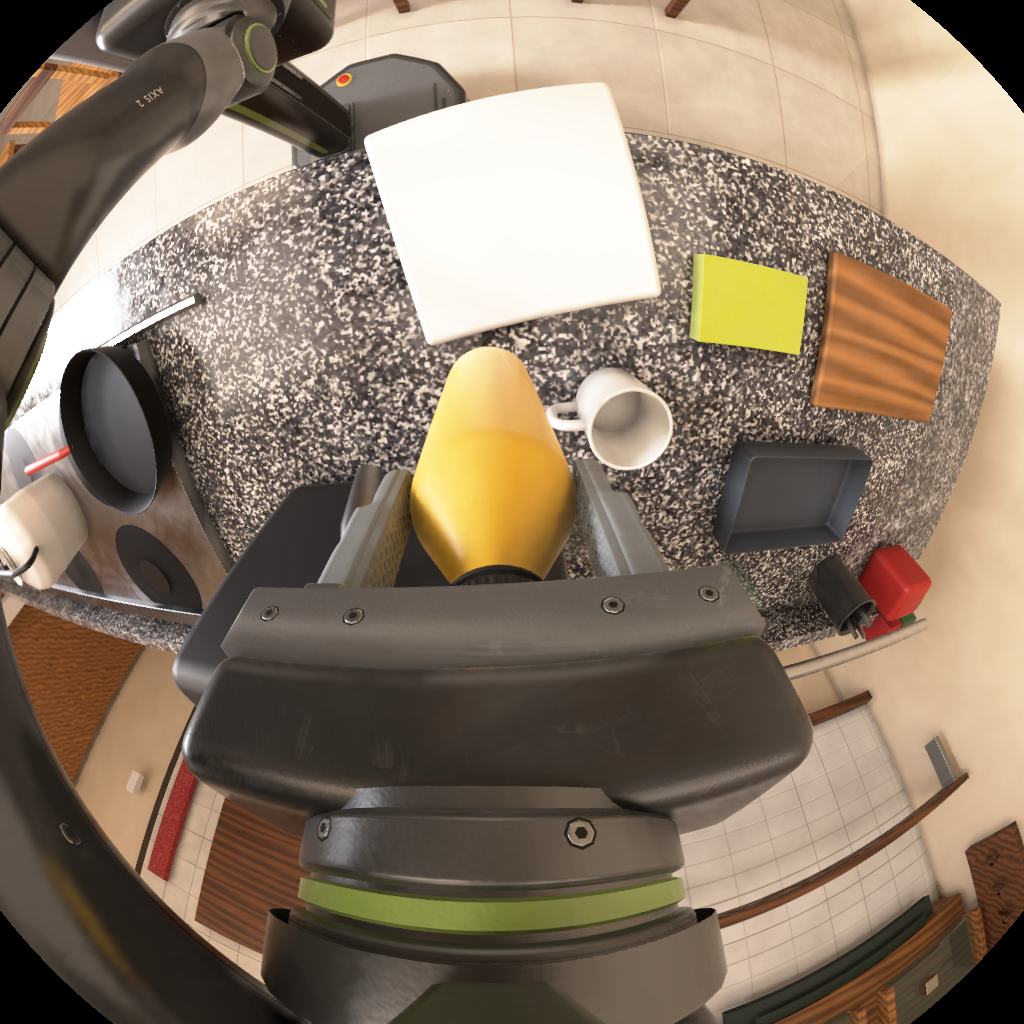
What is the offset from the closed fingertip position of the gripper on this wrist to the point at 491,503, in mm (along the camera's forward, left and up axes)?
(-42, -2, -9)

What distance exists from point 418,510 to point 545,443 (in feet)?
0.173

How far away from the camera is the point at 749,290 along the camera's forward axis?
329 mm

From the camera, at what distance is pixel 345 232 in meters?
0.319

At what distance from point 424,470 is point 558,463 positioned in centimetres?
4.9

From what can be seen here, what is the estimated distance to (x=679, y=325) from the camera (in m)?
0.382

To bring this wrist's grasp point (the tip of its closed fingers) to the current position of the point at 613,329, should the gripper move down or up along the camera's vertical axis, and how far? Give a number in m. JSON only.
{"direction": "up", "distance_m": 0.189}

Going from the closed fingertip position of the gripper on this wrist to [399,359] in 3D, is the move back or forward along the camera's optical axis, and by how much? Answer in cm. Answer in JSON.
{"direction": "forward", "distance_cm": 24.3}

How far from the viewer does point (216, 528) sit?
53.7 cm

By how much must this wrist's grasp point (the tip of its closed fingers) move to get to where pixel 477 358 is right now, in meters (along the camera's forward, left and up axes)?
(0.088, 0.015, 0.093)

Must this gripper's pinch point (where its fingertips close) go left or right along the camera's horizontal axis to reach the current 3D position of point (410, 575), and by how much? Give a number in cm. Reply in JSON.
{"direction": "left", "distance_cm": 7.8}

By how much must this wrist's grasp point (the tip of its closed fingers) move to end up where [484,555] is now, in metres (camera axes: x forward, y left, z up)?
(-0.051, 0.000, -0.024)

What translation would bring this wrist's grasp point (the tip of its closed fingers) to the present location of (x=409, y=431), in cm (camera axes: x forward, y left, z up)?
(29.3, 11.6, 8.6)

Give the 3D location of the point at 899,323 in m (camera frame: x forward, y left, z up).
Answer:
(0.321, -0.568, 0.277)

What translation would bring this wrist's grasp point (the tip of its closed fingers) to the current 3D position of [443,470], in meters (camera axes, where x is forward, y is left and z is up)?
(-0.031, 0.015, 0.003)

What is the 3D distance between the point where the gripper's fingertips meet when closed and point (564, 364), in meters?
0.300

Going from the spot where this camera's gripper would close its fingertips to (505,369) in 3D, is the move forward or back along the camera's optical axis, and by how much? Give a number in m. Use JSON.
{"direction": "forward", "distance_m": 0.062}

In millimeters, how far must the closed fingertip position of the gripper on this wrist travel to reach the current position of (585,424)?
230

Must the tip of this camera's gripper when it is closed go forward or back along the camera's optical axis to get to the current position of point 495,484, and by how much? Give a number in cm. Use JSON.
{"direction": "back", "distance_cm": 3.9}

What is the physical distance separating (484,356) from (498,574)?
197 mm
